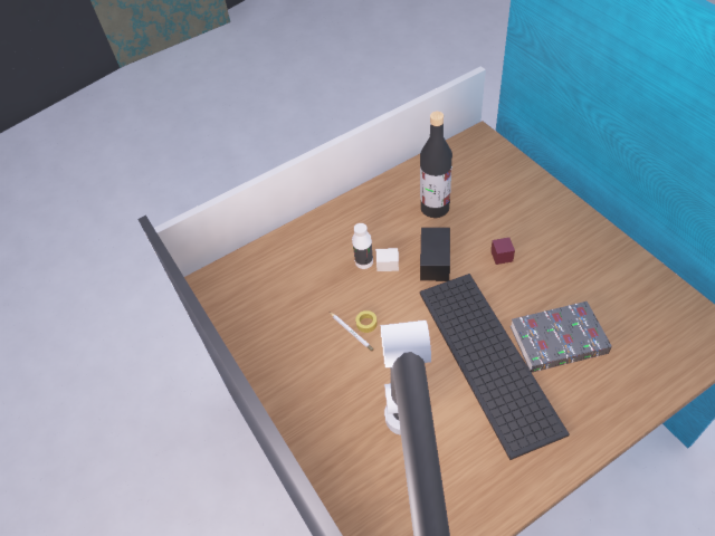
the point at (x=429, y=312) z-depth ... 148 cm
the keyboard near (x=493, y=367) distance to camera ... 136 cm
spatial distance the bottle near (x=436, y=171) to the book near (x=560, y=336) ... 47 cm
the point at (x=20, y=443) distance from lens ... 208 cm
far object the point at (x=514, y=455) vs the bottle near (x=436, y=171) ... the bottle near (x=436, y=171)
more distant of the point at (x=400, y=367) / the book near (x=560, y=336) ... the book near (x=560, y=336)
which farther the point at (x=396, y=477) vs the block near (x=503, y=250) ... the block near (x=503, y=250)
